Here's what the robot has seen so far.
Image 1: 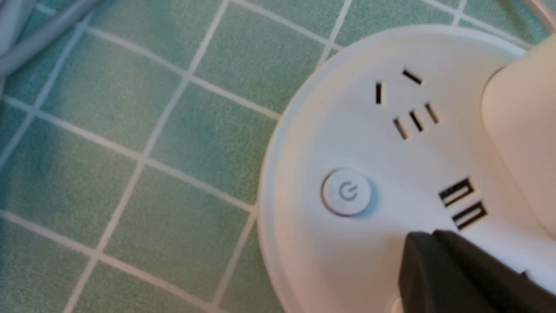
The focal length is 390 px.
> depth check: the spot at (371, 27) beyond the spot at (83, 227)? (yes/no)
Yes
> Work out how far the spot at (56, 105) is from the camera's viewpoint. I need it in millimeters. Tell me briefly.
Looks like 155 millimeters.
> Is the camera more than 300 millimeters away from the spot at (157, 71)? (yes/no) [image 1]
No
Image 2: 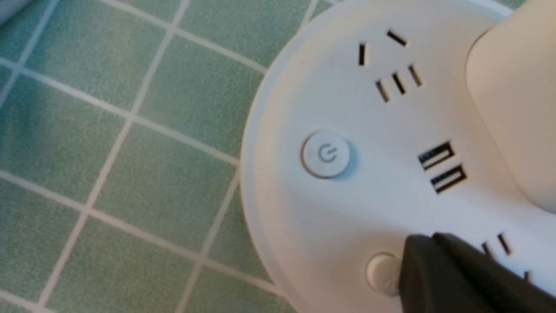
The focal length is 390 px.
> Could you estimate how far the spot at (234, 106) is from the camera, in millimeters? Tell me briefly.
Around 158 millimeters.
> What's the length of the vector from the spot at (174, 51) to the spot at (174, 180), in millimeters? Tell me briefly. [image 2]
About 52 millimeters.
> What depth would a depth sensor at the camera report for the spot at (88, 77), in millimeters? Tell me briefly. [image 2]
About 155 millimeters from the camera.
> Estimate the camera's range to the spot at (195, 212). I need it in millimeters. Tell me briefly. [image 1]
152 millimeters.
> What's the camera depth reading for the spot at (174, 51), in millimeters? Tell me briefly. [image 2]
I'd estimate 158 millimeters.
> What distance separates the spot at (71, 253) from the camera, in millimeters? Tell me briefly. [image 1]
Maybe 146 millimeters.
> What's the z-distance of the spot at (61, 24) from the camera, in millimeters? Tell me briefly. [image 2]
Looks like 156 millimeters.
